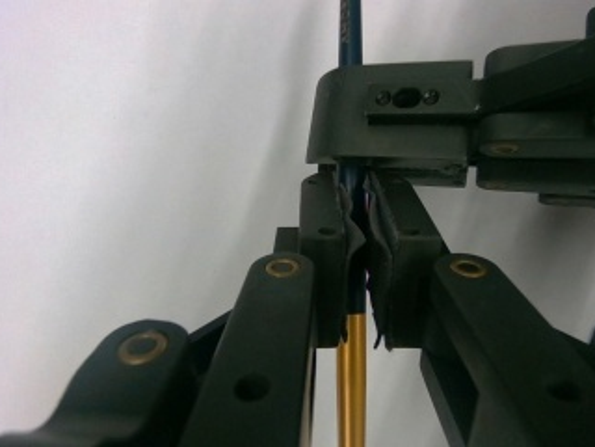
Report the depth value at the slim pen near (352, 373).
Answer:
The slim pen near (352, 373) appears at a camera distance of 3.8 inches.
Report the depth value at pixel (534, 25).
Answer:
Pixel (534, 25) appears at a camera distance of 5.8 inches.
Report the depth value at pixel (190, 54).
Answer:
Pixel (190, 54) appears at a camera distance of 6.3 inches.
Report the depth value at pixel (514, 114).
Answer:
Pixel (514, 114) appears at a camera distance of 3.3 inches.
